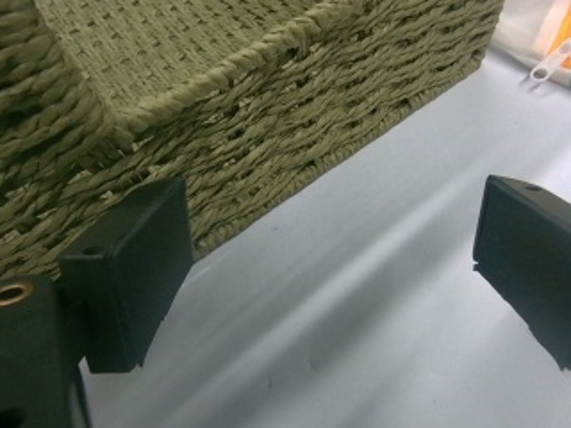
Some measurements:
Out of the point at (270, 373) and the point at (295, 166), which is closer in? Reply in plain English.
In the comparison between the point at (270, 373) and the point at (295, 166), the closer to the camera is the point at (270, 373).
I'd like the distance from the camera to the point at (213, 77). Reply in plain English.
The camera's distance to the point at (213, 77) comes out to 92 millimetres.
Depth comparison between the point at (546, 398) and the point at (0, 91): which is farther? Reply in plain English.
As for the point at (546, 398) and the point at (0, 91), the farther away is the point at (546, 398).
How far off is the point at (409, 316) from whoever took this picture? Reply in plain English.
Seen from the camera, the point at (409, 316) lies at a depth of 124 millimetres.
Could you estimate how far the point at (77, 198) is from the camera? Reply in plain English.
In camera coordinates, the point at (77, 198) has a depth of 96 millimetres.
